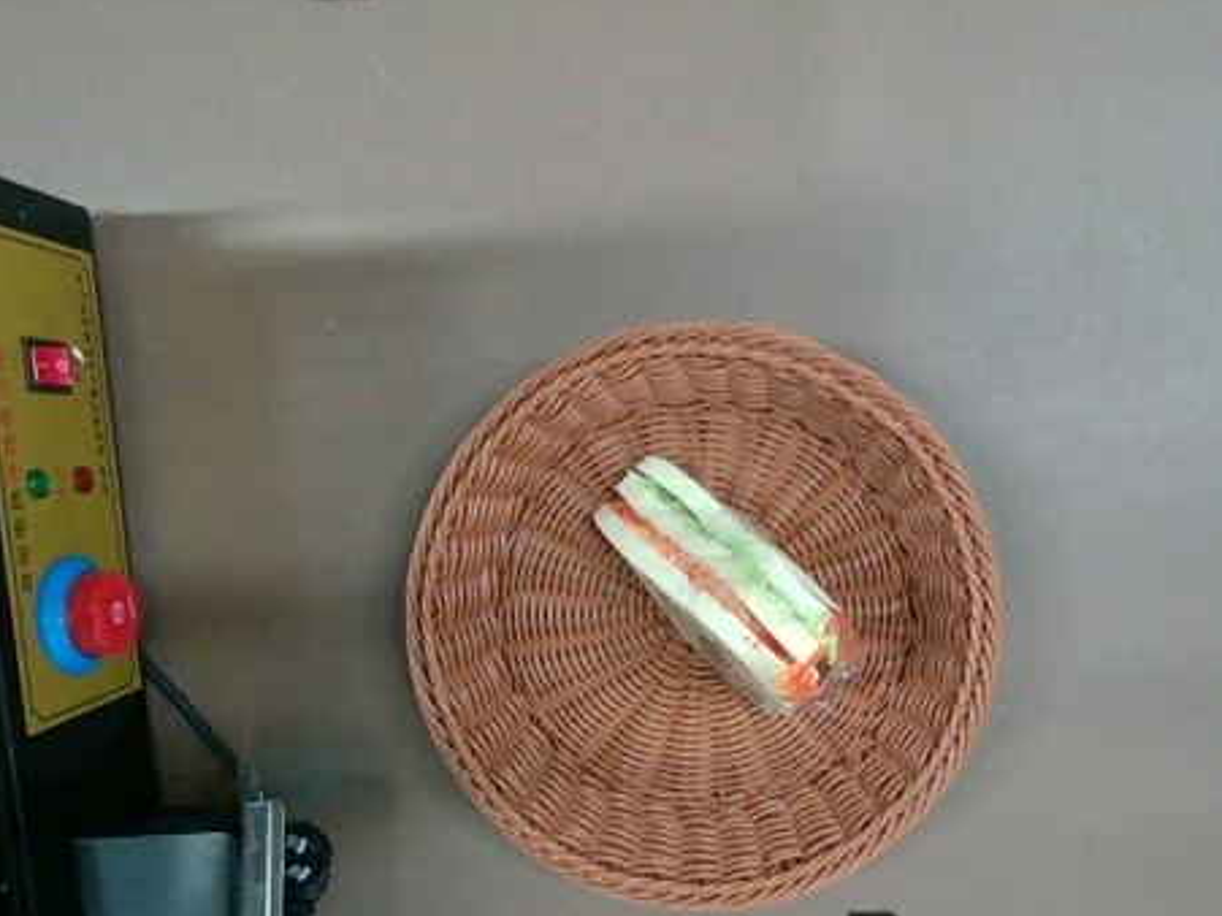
Q: How wide is the basket from the gripper's point of view? Reply in plain English.
A: Close to 11.5 in.
Q: Which is farther away in this picture, the sandwich or the basket? Reply in plain English.
A: The basket, I'd say.
